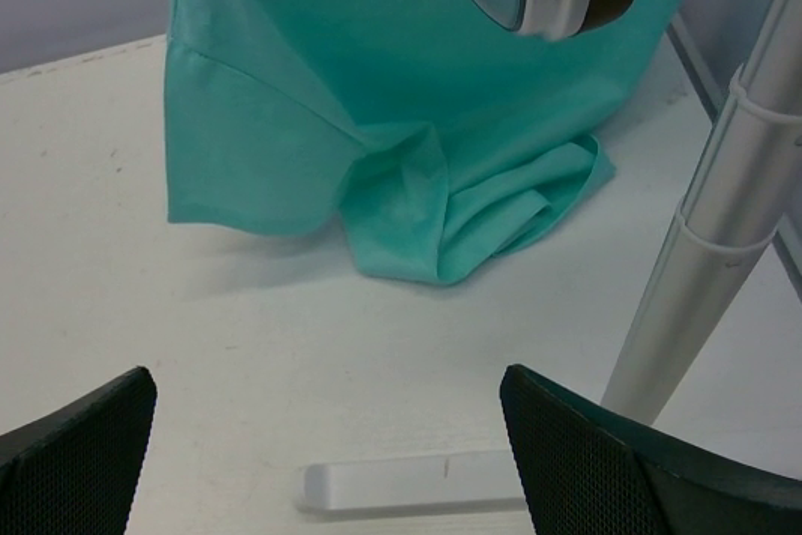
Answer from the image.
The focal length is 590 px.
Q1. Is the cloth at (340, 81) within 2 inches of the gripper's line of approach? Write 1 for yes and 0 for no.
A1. 0

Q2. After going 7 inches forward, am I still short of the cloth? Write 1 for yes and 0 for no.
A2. 1

